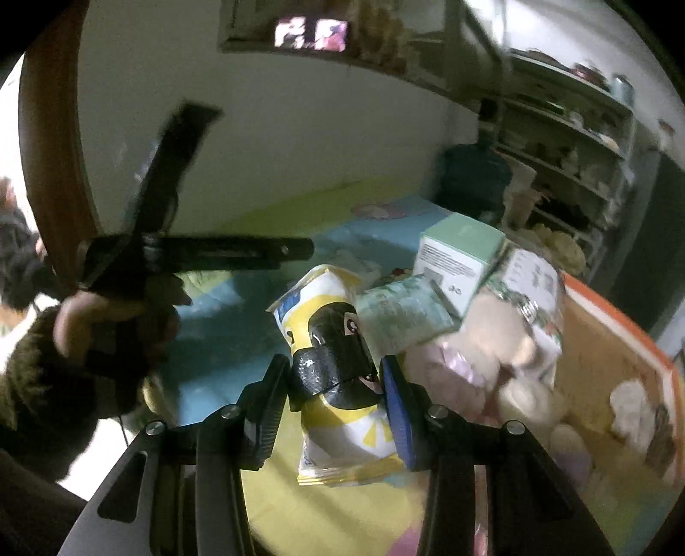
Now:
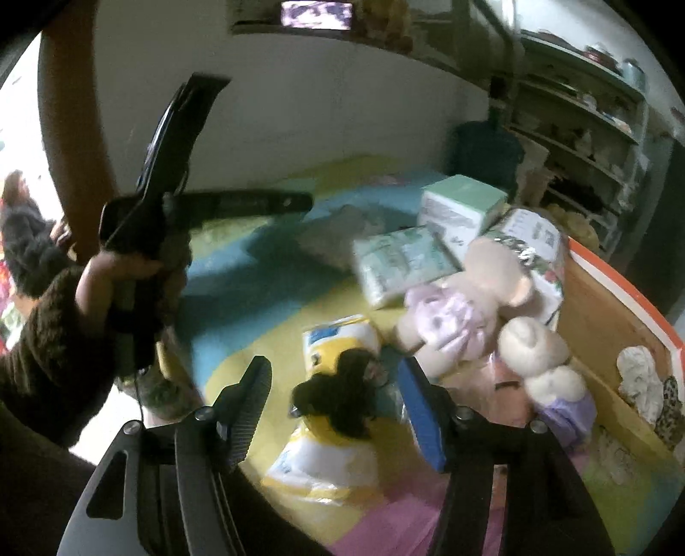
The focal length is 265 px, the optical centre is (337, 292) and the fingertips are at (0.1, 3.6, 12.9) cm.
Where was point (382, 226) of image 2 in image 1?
[377, 273]
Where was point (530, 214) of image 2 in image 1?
[528, 255]
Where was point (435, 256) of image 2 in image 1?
[433, 309]
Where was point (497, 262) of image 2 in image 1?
[500, 321]
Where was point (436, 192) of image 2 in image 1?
[434, 238]
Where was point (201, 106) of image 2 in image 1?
[189, 138]
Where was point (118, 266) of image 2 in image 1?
[97, 308]
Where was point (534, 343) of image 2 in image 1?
[533, 406]
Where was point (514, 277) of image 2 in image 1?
[517, 336]
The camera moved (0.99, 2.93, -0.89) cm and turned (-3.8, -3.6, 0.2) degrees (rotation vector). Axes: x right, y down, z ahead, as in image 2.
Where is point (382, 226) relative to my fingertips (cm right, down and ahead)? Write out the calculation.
Match in image 1: (377, 273)
Lens distortion: small
Corrected for the turn = (377, 273) rotated by (3.8, 3.6, -0.2) degrees = (394, 255)
Disparity in y = 255 − 226 = 29 px
Pixels from centre = 255 − 292 = -37 px
Depth = (focal length × move down − pixels from centre × move ahead) ÷ disparity = (265 × 2.93 − (-37) × (-0.89)) ÷ 29 = (776.45 − 32.93) ÷ 29 = 743.52 ÷ 29 = 25.6 cm
Right of the camera = (x − centre x) × depth ÷ focal length = (382 − 337) × 25.6 ÷ 265 = 4.3 cm
Down from the camera = (y − centre y) × depth ÷ focal length = (226 − 292) × 25.6 ÷ 265 = -6.4 cm
From the fingertips = (right, down, depth) − fingertips = (4.3, -6.4, 25.6) − (0.1, 3.6, 12.9) = (4.2, -10.0, 12.7) cm
Between the fingers? no
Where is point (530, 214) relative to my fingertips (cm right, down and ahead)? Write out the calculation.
Match in image 1: (528, 255)
Lens distortion: too large to triangulate
Estimated depth ≈ 21.4 cm
Right of the camera ≈ 20.3 cm
Down from the camera ≈ -8.2 cm
From the fingertips = (right, down, depth) − fingertips = (20.3, -8.2, 21.4) − (0.1, 3.6, 12.9) = (20.2, -11.8, 8.5) cm
Between the fingers? no
